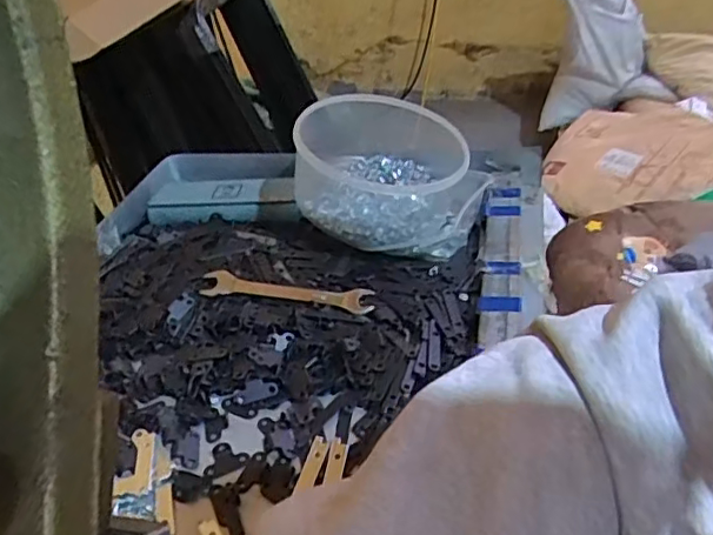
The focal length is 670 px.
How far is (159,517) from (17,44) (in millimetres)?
329

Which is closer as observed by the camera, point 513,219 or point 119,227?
point 513,219

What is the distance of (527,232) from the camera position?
0.574 metres

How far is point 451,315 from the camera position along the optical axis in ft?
1.669

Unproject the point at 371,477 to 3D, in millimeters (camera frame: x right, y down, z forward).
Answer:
(6, 85, 272)

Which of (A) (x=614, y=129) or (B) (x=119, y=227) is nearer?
(B) (x=119, y=227)

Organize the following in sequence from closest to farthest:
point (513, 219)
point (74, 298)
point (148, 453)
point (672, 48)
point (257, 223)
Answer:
point (74, 298) < point (148, 453) < point (513, 219) < point (257, 223) < point (672, 48)

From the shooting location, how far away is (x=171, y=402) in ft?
1.530

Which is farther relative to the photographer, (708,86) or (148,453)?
(708,86)

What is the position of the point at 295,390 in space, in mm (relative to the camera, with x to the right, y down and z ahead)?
(-41, 84, 458)

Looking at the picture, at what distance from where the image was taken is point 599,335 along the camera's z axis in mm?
292

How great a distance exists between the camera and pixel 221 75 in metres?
1.540

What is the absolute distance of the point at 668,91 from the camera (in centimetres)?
202.5

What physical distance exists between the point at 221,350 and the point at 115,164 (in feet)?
4.633

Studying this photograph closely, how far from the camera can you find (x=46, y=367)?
0.144 metres

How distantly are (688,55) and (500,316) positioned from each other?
1.908m

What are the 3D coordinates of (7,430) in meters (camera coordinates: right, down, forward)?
(-0.076, 0.035, 0.146)

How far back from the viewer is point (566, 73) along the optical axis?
7.121 ft

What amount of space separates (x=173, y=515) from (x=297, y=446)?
8.3 cm

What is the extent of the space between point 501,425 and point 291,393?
0.672 ft

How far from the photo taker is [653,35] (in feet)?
6.781

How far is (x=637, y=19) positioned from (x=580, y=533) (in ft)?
6.961

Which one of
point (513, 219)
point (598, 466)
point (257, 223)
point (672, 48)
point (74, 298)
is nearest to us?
point (74, 298)
